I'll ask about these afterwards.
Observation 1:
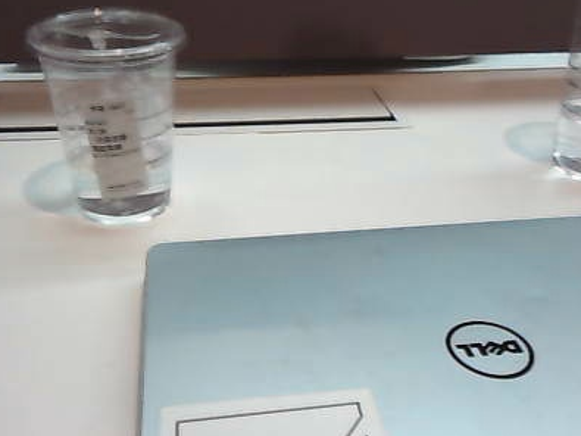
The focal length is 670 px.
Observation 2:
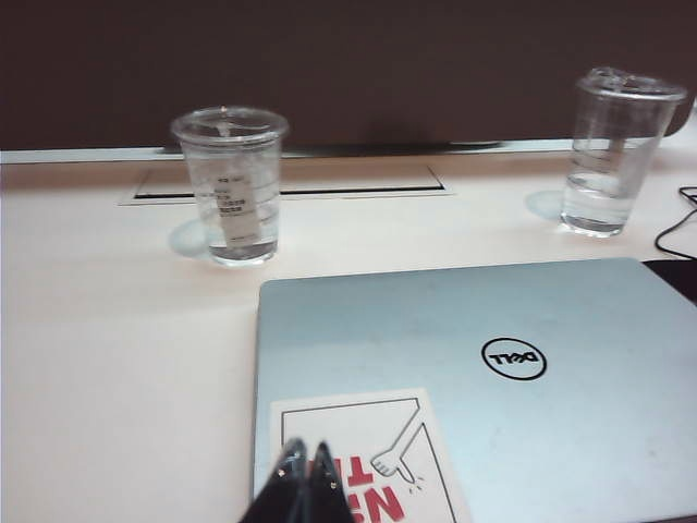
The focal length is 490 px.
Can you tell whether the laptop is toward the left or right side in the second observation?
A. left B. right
B
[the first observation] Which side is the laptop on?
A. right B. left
A
